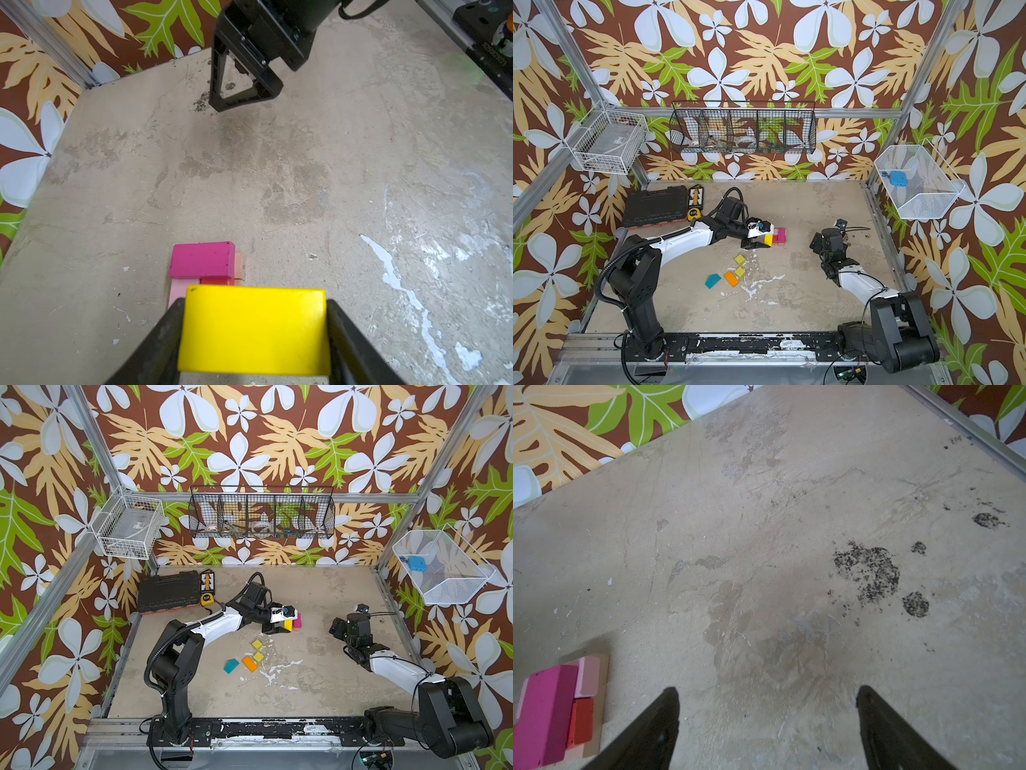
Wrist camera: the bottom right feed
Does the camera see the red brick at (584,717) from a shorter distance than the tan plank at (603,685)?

Yep.

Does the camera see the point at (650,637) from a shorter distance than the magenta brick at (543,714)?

Nope.

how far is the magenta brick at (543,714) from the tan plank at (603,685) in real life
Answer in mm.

~44 mm

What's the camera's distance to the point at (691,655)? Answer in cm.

19.3 cm or so.

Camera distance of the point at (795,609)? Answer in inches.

Depth: 7.5 in.

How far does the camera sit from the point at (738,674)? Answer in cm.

Estimated at 17.8 cm.

